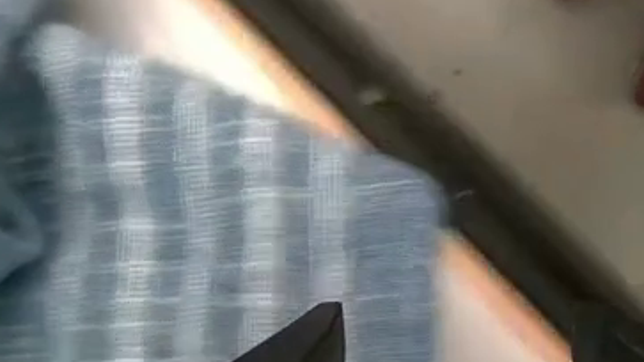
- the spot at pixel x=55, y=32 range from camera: 159 millimetres
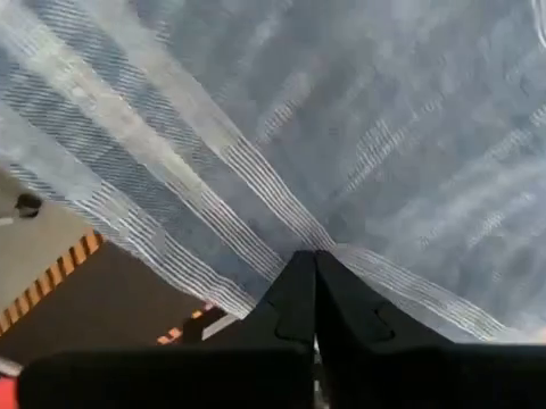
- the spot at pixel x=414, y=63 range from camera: 91 millimetres
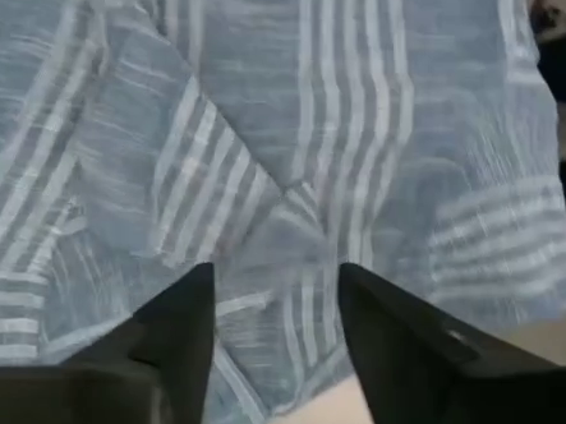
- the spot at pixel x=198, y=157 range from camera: 266 millimetres
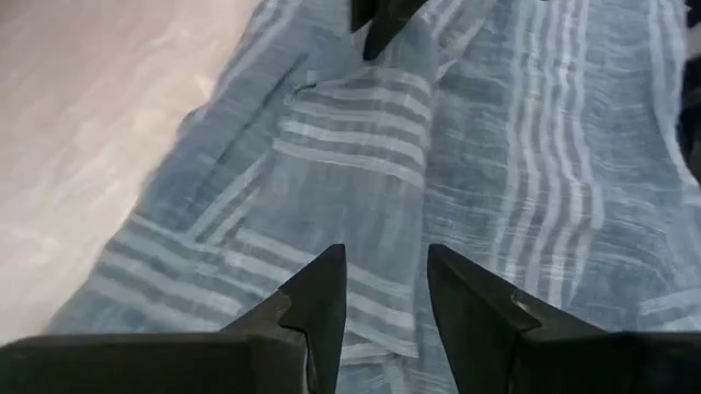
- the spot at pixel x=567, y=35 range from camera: 351 millimetres
